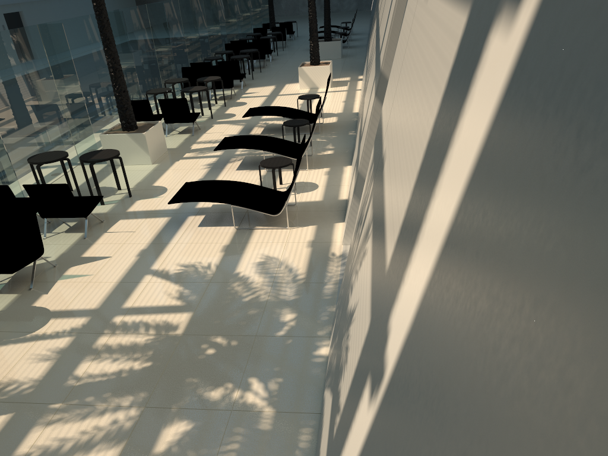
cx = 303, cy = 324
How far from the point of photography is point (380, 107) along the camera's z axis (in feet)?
20.1

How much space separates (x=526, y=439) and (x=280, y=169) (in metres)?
9.14

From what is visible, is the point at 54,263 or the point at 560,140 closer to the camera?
the point at 560,140

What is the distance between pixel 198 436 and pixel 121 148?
840 centimetres

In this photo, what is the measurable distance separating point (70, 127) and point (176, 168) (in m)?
2.51

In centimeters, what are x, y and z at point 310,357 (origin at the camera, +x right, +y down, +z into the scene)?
(6, 34, 520)

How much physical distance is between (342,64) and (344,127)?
9.45 metres

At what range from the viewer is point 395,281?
5.91 ft

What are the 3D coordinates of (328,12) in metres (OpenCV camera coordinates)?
(0.99, -12.47, 20.72)

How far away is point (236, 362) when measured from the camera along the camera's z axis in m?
5.21

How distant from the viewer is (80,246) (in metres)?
7.75

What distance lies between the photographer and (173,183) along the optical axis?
387 inches

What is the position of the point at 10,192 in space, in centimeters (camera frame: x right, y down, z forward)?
(-436, -196, 769)

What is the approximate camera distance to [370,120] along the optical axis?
6238mm

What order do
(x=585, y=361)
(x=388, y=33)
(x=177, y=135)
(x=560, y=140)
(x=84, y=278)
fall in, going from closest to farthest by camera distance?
(x=585, y=361), (x=560, y=140), (x=388, y=33), (x=84, y=278), (x=177, y=135)

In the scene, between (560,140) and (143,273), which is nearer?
(560,140)

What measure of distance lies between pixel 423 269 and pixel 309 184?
8.29m

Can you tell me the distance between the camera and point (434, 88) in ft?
5.75

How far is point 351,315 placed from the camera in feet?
11.0

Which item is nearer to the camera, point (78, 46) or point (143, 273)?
point (143, 273)

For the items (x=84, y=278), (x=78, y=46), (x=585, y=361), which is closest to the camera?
(x=585, y=361)

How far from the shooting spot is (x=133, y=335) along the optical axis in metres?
5.73

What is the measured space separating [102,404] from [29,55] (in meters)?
8.15
